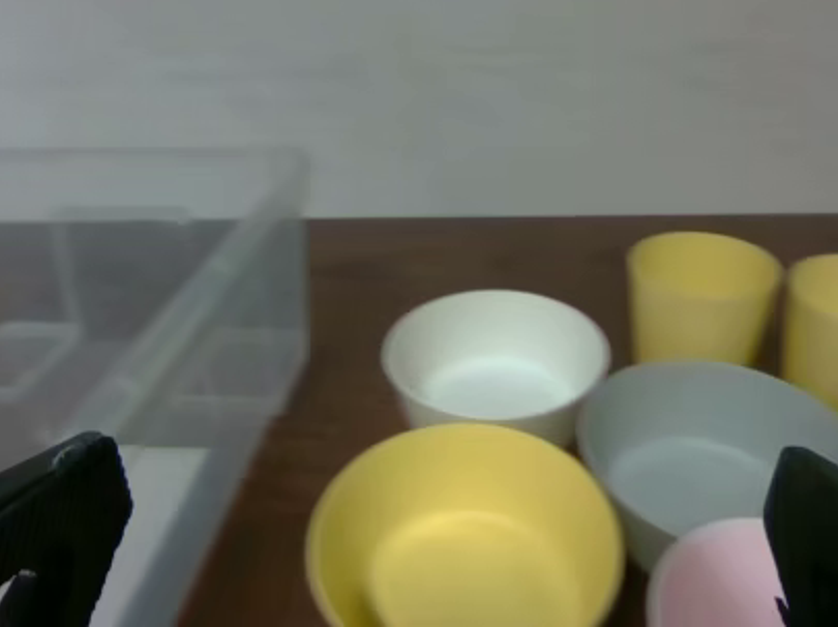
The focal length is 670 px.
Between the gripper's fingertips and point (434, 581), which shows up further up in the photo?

The gripper's fingertips

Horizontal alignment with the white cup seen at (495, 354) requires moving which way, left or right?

Right

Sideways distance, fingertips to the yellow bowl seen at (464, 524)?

0.5 in to the right

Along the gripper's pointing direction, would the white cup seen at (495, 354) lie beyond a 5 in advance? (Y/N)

Y

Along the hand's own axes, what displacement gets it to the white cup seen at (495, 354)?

1.4 in to the right; 6.3 in down; 11.0 in forward

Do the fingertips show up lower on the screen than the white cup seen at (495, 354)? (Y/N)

Y

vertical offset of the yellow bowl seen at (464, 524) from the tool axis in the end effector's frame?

6.8 in down

